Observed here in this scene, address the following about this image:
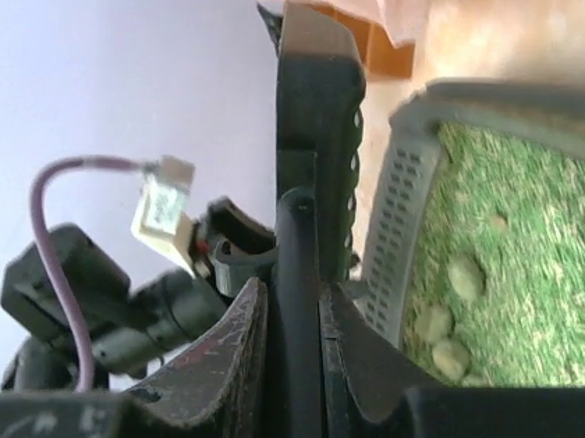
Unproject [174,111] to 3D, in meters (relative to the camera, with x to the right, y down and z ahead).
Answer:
(-0.169, -0.155, 0.794)

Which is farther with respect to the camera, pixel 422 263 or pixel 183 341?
pixel 422 263

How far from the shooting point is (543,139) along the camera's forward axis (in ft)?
0.87

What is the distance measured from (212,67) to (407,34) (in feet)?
1.60

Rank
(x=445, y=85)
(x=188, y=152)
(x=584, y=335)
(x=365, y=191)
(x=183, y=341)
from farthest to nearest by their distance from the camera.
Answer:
(x=188, y=152)
(x=365, y=191)
(x=183, y=341)
(x=445, y=85)
(x=584, y=335)

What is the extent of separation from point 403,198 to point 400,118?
0.06m

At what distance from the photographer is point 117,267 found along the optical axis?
15.99 inches

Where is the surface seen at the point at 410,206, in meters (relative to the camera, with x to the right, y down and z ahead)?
(0.089, -0.010, 0.408)

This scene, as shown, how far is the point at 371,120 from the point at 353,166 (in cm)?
43.8

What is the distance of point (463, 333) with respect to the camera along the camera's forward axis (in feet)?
1.44

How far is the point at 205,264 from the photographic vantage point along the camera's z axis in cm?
37.8

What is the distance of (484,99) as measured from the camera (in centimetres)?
32.2

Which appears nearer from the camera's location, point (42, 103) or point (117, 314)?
point (117, 314)

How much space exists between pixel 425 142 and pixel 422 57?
16.4cm

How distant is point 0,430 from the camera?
0.03 metres

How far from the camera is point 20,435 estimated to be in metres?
0.03

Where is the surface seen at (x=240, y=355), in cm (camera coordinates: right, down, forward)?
(-0.9, 2.3, 9.3)

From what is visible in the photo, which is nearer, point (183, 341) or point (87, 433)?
point (87, 433)

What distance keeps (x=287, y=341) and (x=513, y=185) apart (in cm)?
30.2

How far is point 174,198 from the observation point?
0.36 m

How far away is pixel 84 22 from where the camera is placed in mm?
732

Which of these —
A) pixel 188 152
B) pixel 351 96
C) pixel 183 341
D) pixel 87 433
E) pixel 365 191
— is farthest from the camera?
pixel 188 152

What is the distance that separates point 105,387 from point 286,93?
335 mm
